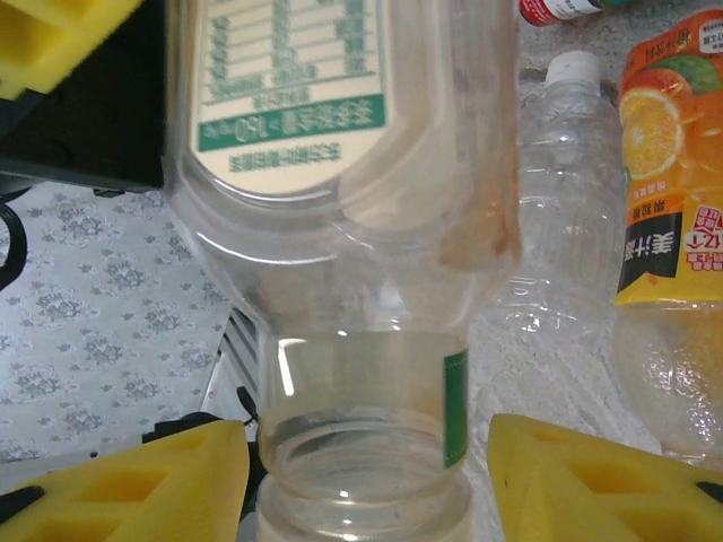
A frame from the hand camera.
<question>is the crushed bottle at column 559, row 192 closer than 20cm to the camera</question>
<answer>no</answer>
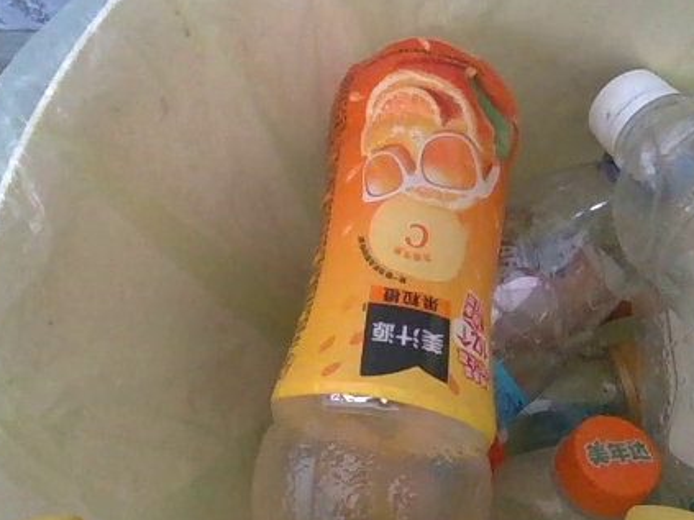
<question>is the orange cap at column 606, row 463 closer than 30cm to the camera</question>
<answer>yes</answer>
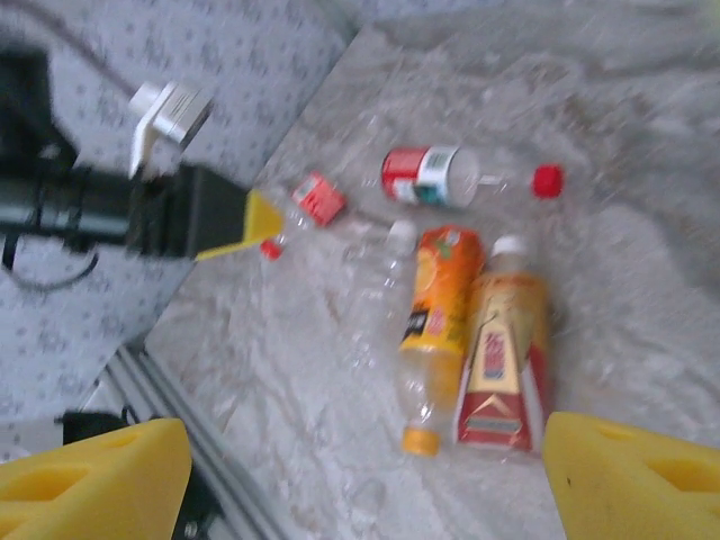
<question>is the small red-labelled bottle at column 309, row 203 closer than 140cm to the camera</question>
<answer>yes</answer>
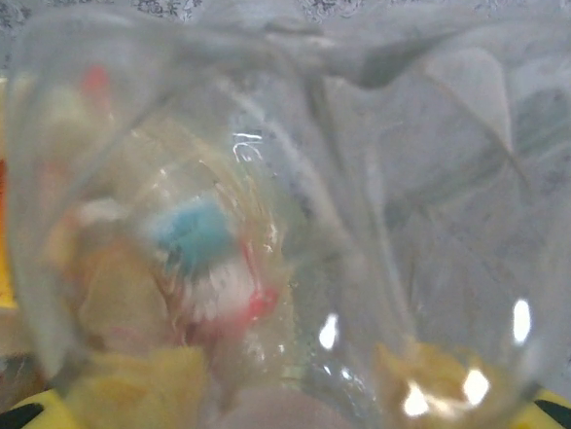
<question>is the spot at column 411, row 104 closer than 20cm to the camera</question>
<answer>no</answer>
